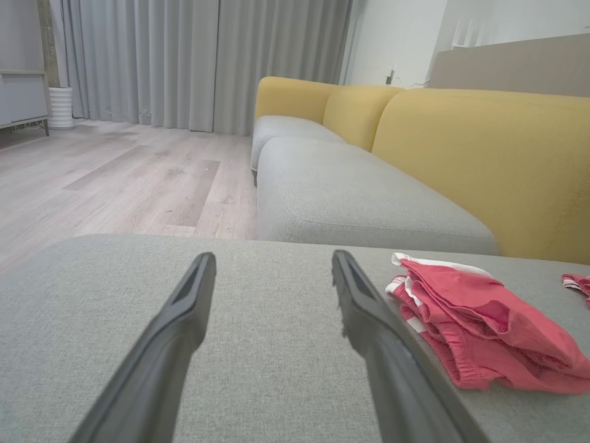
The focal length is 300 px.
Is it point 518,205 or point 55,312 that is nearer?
point 55,312

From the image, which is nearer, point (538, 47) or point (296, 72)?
point (538, 47)

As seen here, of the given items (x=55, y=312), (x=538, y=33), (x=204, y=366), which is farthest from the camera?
(x=538, y=33)

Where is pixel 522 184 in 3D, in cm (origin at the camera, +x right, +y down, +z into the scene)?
(56.8, -9.3, 78.4)

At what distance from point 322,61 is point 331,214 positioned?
344.6cm

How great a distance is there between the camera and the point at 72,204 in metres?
1.30

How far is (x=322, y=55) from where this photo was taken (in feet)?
11.74

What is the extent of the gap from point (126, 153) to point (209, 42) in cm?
185.8

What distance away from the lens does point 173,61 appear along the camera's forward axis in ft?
10.91

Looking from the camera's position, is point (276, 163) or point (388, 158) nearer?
point (276, 163)

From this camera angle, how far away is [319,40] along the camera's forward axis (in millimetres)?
3510

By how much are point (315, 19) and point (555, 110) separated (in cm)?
334.3

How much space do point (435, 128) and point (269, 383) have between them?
1188 millimetres

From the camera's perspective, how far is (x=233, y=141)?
3.35 metres

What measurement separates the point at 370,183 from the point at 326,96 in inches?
84.19

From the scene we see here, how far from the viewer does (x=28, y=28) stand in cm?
245.3

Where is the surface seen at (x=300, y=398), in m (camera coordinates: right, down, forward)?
(0.004, 0.136, 0.224)

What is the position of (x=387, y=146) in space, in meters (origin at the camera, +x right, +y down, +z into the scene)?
(0.457, -0.372, 1.551)

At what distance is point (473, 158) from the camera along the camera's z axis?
37.98 inches

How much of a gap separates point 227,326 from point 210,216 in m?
1.18

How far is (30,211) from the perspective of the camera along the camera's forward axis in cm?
117.8

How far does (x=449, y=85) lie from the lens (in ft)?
5.46

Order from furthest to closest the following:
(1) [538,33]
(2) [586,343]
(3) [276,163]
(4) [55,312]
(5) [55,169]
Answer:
(5) [55,169]
(1) [538,33]
(3) [276,163]
(2) [586,343]
(4) [55,312]
